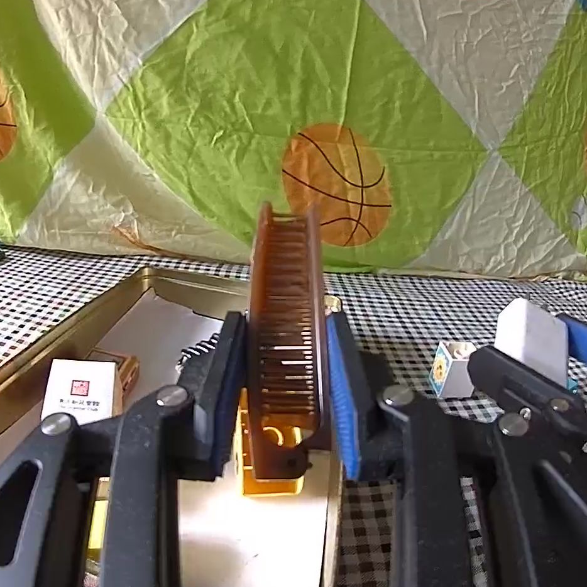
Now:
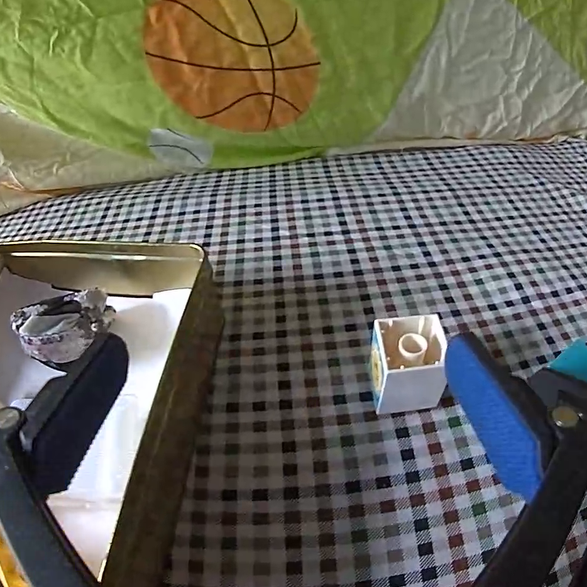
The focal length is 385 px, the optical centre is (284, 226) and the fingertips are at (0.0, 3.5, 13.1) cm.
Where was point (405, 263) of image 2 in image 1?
[439, 337]
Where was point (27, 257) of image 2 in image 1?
[177, 285]
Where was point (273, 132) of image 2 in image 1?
[350, 249]
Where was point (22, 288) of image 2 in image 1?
[164, 307]
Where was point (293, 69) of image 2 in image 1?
[374, 206]
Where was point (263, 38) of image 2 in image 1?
[360, 181]
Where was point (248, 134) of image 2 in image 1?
[332, 246]
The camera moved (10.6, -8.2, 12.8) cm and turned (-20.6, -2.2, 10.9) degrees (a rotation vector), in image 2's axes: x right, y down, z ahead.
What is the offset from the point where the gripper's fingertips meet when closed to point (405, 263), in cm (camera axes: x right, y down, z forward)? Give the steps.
Match in image 1: (439, 337)
Lens distortion: too large to triangulate
Depth ≈ 26.5 cm
Right of the camera ≈ 8.6 cm
Down from the camera ≈ 2.7 cm
From the fingertips = (right, down, depth) - fingertips = (8.6, 2.7, 26.5) - (0.0, 3.5, 13.1) = (8.6, -0.8, 13.4) cm
Is that point where the fingertips would close? no
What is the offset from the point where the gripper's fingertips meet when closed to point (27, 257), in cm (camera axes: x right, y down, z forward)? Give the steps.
Match in image 1: (177, 285)
Lens distortion: too large to triangulate
Depth ≈ 24.1 cm
Right of the camera ≈ -19.3 cm
Down from the camera ≈ 2.4 cm
From the fingertips = (right, down, depth) - fingertips = (-19.3, 2.4, 24.1) - (0.0, 3.5, 13.1) = (-19.3, -1.1, 11.0) cm
Is that point where the fingertips would close? no
